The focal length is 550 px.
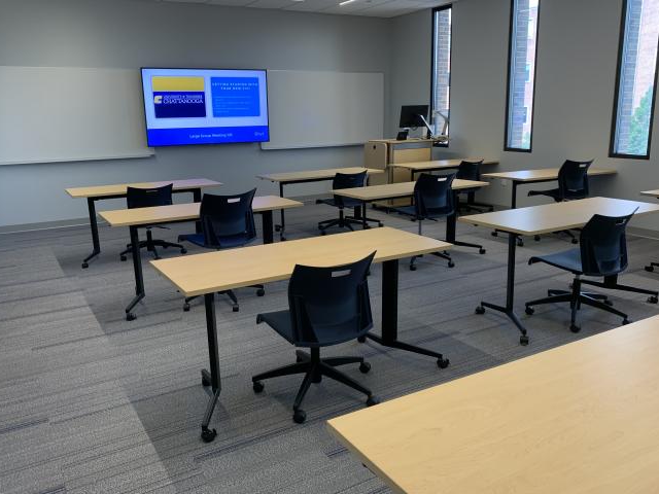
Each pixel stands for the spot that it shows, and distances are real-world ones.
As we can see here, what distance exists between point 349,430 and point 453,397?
32 cm

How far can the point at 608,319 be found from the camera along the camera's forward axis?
399 cm

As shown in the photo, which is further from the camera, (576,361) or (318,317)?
(318,317)

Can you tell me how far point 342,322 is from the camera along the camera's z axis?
265 cm

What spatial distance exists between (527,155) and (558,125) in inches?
25.4

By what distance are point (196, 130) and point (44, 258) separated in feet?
10.0

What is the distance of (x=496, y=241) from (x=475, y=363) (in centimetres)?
335

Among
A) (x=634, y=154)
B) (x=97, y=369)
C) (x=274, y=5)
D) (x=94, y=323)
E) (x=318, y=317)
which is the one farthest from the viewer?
(x=274, y=5)

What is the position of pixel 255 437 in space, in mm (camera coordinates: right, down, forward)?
(-352, 914, 2608)

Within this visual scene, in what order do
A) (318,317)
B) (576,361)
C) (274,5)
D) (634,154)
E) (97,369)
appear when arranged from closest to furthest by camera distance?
(576,361)
(318,317)
(97,369)
(634,154)
(274,5)

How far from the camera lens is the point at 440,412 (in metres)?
1.38

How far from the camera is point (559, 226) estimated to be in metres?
3.67

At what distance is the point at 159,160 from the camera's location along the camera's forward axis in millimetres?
7990

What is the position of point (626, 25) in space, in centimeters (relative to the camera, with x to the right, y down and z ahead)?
(336, -251, 619)

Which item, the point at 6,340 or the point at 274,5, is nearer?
the point at 6,340

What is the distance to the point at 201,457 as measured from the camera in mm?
2461

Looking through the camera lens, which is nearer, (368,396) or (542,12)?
(368,396)

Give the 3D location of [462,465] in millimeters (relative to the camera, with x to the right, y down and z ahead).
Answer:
(286, 469, 1169)

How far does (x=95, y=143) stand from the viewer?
295 inches

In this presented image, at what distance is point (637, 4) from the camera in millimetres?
6080

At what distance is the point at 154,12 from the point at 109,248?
353cm

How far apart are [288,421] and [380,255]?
981 mm

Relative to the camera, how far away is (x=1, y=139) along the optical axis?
273 inches
